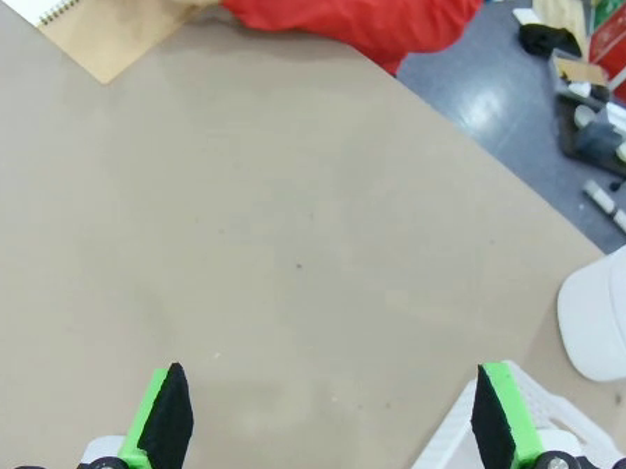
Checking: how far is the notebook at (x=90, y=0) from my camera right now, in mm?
542 millimeters.

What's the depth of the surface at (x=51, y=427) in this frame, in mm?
382 millimeters.

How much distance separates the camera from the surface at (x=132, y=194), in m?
0.470 meters.

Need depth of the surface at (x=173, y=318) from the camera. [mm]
437 millimeters.

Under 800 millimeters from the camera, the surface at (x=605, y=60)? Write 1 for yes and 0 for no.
0

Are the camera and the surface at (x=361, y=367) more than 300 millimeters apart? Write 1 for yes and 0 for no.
1

